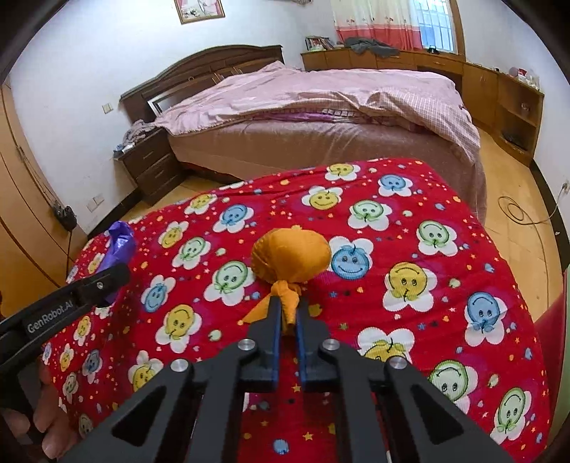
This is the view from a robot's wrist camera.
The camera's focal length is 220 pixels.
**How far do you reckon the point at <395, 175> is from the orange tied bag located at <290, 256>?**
approximately 15.9 centimetres

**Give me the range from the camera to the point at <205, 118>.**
approximately 108.6 centimetres

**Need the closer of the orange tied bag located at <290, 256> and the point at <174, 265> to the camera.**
the orange tied bag located at <290, 256>

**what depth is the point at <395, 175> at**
approximately 20.0 centimetres

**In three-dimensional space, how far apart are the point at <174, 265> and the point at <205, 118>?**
approximately 126.3 centimetres

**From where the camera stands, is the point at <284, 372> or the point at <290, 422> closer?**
the point at <290, 422>

